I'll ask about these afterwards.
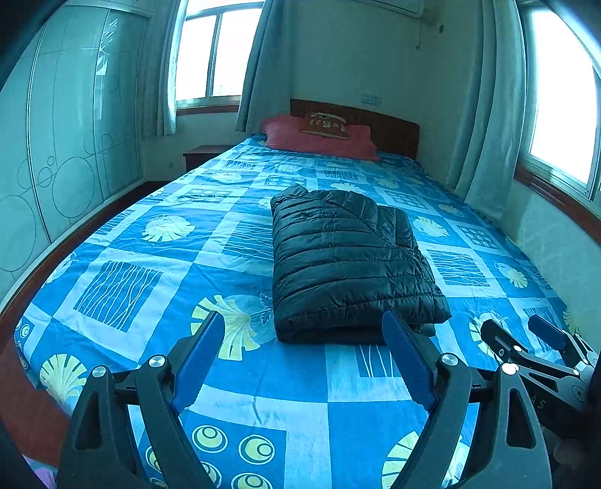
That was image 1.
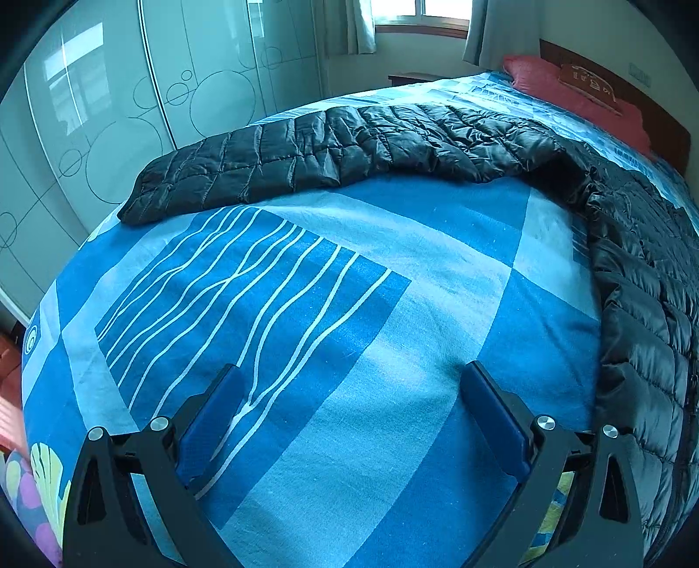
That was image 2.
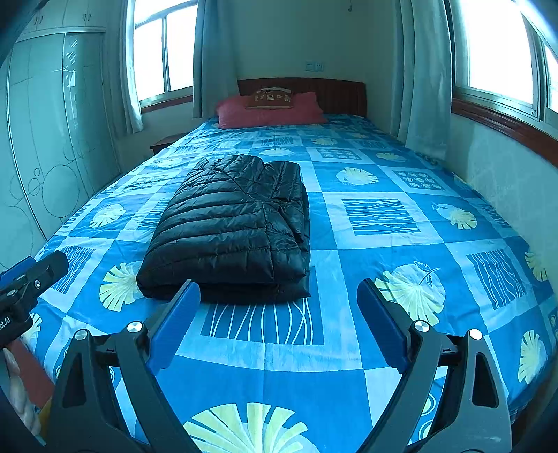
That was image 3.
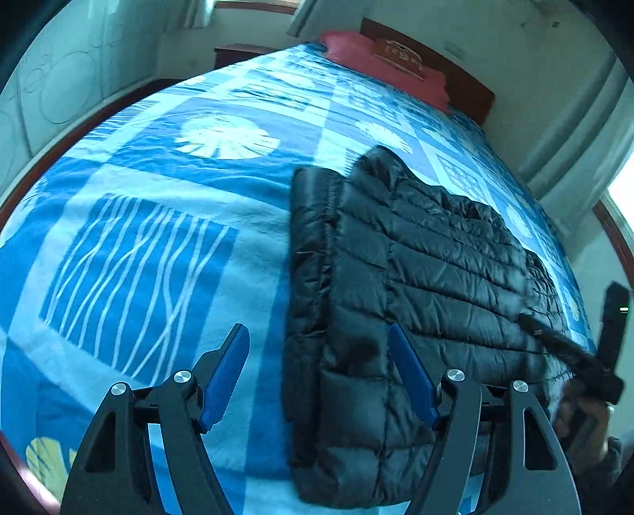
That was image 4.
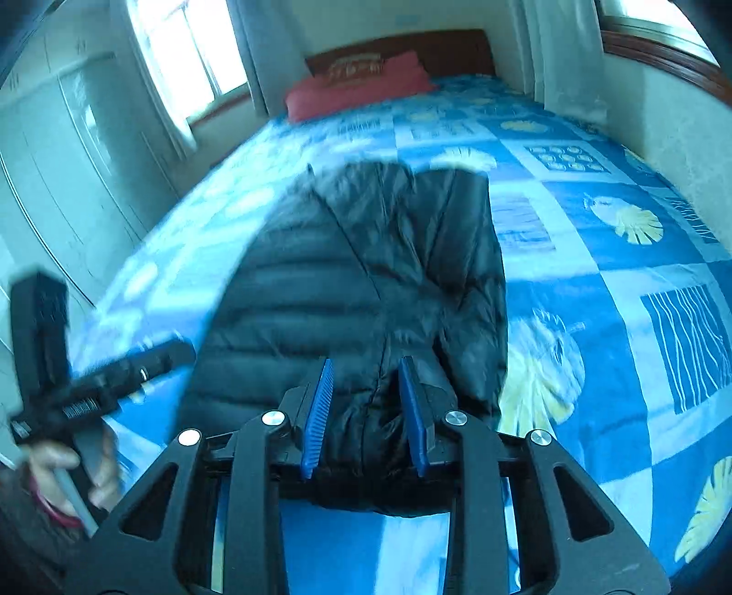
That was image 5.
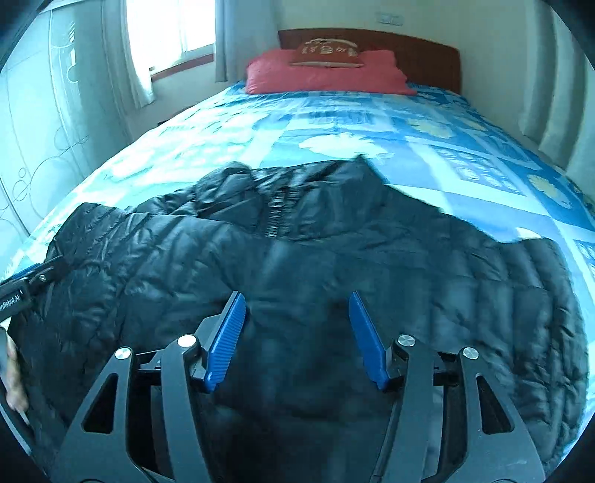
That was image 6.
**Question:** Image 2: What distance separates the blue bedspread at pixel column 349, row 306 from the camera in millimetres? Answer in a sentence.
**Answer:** The photo places the blue bedspread at pixel column 349, row 306 at a depth of 115 millimeters.

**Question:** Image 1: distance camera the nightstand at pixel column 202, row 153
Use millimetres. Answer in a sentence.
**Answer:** The nightstand at pixel column 202, row 153 appears at a camera distance of 1584 millimeters.

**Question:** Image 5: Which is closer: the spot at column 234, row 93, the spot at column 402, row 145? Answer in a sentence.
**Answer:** Between the spot at column 234, row 93 and the spot at column 402, row 145, the one that comes first in depth is the spot at column 402, row 145.

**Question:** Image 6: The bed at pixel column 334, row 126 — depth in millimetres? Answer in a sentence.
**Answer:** Seen from the camera, the bed at pixel column 334, row 126 lies at a depth of 429 millimeters.

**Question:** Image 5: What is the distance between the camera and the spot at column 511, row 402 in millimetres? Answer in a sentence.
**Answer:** The spot at column 511, row 402 appears at a camera distance of 198 millimeters.

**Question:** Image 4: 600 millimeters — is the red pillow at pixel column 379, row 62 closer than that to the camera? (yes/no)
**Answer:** No

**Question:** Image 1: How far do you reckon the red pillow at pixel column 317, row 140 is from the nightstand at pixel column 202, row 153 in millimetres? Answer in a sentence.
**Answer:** In the real scene, the red pillow at pixel column 317, row 140 and the nightstand at pixel column 202, row 153 are separated by 918 millimeters, point to point.

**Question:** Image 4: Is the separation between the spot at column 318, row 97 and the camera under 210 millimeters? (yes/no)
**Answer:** No

